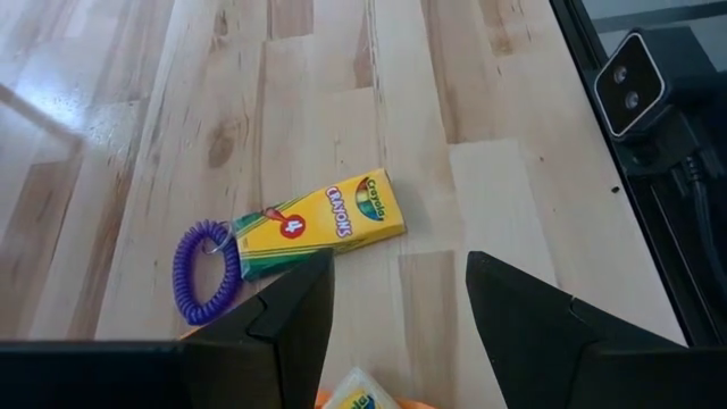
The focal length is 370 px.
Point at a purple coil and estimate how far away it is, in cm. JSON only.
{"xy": [200, 314], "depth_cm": 20.4}
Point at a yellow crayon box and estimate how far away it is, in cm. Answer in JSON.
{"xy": [342, 217], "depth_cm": 21.2}
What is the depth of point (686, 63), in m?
0.177
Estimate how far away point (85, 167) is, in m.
0.269
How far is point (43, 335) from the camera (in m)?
0.219
